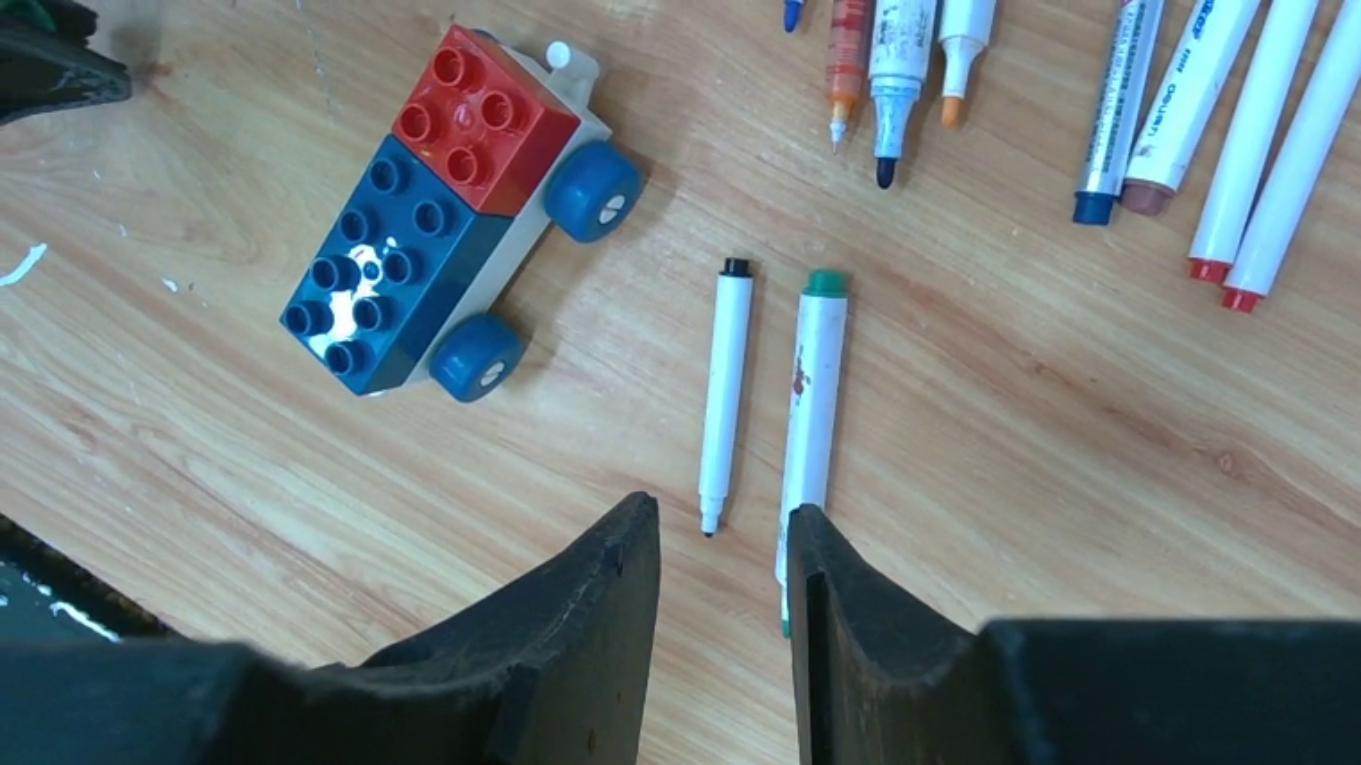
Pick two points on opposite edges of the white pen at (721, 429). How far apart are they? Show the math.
Physical span ≈ 8.4 cm
Edges: (712, 535), (737, 259)
Span in the image = √((737 − 712)² + (535 − 259)²) = 277 px
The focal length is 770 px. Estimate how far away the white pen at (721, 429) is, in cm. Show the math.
Depth = focal length × physical span / span in the image = 770 × 8.4 / 277 = 23.4 cm
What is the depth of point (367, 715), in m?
0.04
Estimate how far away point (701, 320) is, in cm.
23.0
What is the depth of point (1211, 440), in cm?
20.2
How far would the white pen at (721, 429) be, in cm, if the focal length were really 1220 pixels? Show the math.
Depth = focal length × physical span / span in the image = 1220 × 8.4 / 277 = 37.0 cm
